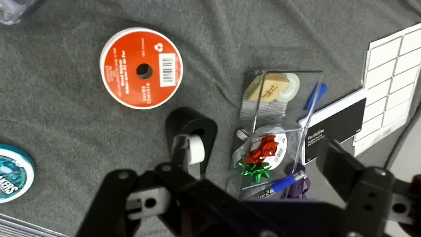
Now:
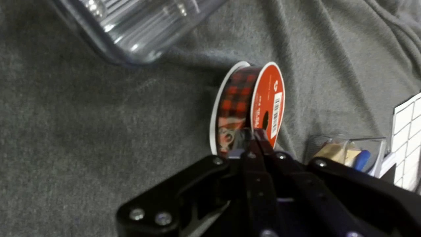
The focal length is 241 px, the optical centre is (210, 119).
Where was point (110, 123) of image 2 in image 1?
[58, 55]
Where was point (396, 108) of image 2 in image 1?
[372, 43]
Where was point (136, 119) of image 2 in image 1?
[77, 53]
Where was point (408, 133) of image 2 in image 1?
[394, 69]
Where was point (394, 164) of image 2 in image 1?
[363, 99]
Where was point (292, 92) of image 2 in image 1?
[219, 31]
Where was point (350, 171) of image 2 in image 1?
on the gripper
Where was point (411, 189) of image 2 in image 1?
[398, 125]
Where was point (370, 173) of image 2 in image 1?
[331, 105]
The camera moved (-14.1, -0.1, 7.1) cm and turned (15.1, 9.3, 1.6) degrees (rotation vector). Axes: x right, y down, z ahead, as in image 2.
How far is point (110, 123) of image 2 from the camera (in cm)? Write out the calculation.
In image 1: (58, 55)
Lens distortion: small
Corrected for the turn = (58, 55) rotated by (-15.1, -9.3, -1.6) degrees = (2, 121)
Parallax in x = 2 − 110 = -108 px
Pixels from centre = 2 − 210 = -208 px
Depth = (focal length × move right − pixels from centre × move ahead) ÷ parallax = (241 × (-14.1) − (-208) × 7.1) ÷ (-108) = (-3398.1 − (-1476.8)) ÷ (-108) = -1921.3 ÷ (-108) = 17.8 cm
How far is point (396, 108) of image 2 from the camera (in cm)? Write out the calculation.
In image 1: (372, 43)
Lens distortion: small
Corrected for the turn = (372, 43) rotated by (-15.1, -9.3, -1.6) degrees = (314, 109)
Parallax in x = 314 − 396 = -82 px
Pixels from centre = 314 − 210 = 104 px
Depth = (focal length × move right − pixels from centre × move ahead) ÷ parallax = (241 × (-14.1) − 104 × 7.1) ÷ (-82) = (-3398.1 − 738.4) ÷ (-82) = -4136.5 ÷ (-82) = 50.4 cm
